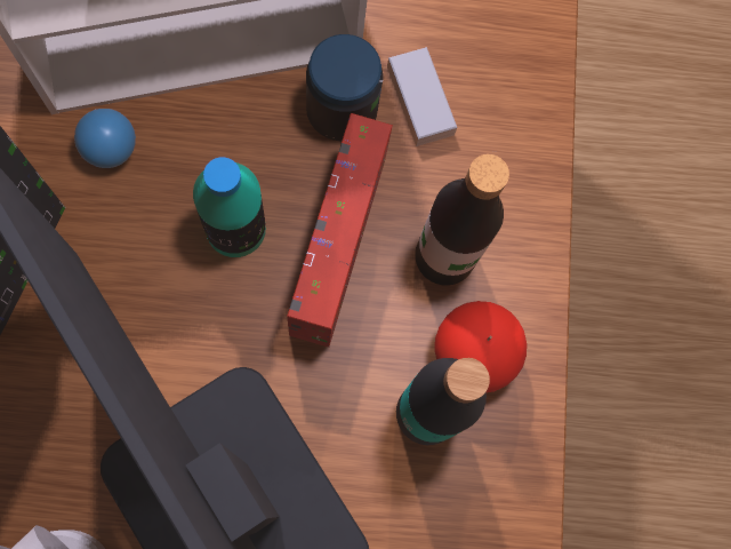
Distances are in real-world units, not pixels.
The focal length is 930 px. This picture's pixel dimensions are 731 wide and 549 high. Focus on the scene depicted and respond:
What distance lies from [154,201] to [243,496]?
41.5 centimetres

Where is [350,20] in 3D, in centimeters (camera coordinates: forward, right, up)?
(93.7, -1.5, 25.5)

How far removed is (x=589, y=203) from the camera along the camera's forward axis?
1882mm

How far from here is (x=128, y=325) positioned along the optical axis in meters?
0.883

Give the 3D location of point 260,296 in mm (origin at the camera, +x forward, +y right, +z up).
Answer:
(897, -100, -21)

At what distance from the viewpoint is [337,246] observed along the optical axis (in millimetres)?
818

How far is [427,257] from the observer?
85.9cm

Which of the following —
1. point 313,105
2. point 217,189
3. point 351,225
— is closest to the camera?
point 217,189

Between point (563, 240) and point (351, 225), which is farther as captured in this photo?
point (563, 240)

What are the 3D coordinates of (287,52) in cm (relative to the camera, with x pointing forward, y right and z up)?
(95.4, -8.0, 22.7)

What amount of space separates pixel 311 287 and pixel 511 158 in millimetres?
272

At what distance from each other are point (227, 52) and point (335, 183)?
218mm

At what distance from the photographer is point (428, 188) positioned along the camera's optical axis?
0.934 m

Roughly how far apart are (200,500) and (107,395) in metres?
0.123

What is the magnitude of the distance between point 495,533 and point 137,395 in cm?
41.5

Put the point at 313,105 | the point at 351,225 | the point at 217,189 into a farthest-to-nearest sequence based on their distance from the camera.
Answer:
1. the point at 313,105
2. the point at 351,225
3. the point at 217,189

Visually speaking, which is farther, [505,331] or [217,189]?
[505,331]

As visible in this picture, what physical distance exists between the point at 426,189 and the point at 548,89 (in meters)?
0.171

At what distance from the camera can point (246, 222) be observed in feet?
2.670

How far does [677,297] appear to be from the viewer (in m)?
1.844

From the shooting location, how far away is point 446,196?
2.510ft

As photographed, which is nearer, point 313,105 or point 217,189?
point 217,189

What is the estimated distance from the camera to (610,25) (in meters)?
1.984
